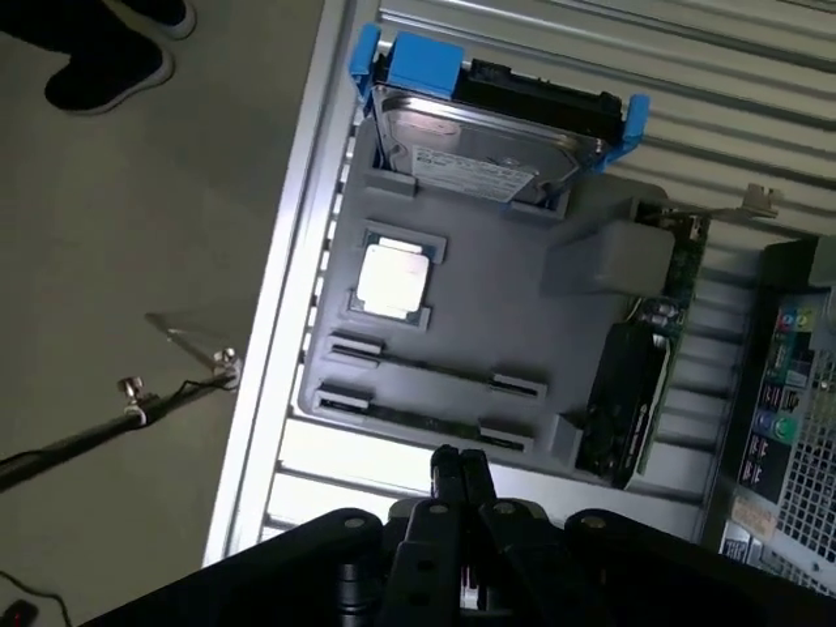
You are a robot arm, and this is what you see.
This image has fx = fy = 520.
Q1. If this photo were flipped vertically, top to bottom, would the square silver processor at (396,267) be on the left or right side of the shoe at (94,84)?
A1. right

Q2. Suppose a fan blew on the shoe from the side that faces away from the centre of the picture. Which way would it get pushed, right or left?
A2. right

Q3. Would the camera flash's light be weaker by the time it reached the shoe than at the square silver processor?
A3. yes

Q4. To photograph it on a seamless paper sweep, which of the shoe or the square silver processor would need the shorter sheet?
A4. the square silver processor

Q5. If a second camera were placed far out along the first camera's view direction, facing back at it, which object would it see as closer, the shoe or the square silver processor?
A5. the shoe

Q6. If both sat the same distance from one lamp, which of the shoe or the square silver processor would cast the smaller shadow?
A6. the square silver processor

